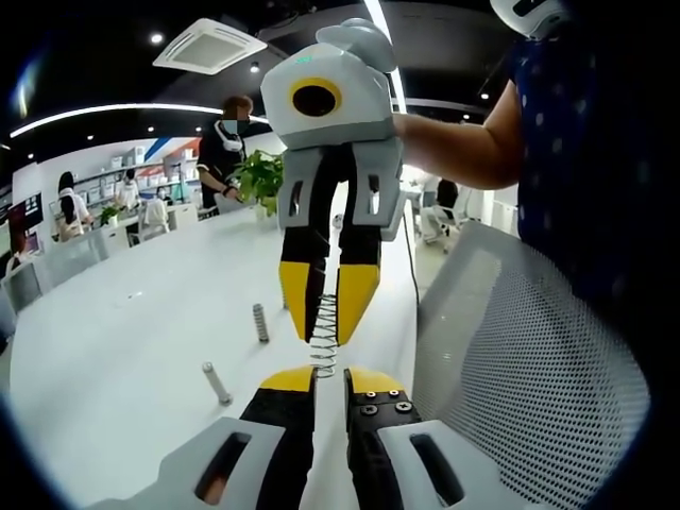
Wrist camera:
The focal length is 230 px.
Where along the depth axis is the spot at x=432, y=226, counting from the camera in centimeters? A rough figure will do. Write numbers in words. three hundred fifty-one centimetres
Where along the depth axis is the spot at x=294, y=288, counting from the camera in centimeters? A rough figure will do. Write numbers in words. thirteen centimetres
Where along the depth axis is the spot at x=486, y=203, counting from the camera in centimeters? A rough figure will do. Write numbers in words. three hundred forty-three centimetres
Where along the depth axis is the spot at x=299, y=364, counting from the camera in centimeters? A rough figure will do. Write numbers in words. twenty-five centimetres
Where along the depth axis is the spot at x=300, y=170, counting from the camera in centimeters? A rough figure will do. Write numbers in words. fourteen centimetres
Where along the depth axis is the spot at x=481, y=204, counting from the camera in centimeters? A rough figure will do. Write numbers in words. three hundred thirty-four centimetres
What's the distance from my viewpoint to the spot at x=172, y=240 in centimeters? A rough figure will do. Write numbers in words. eighty centimetres
Q: distance between the spot at x=300, y=170 and the spot at x=486, y=203 in centimeters? A rough figure will do. Write numbers in words. four hundred forty-six centimetres
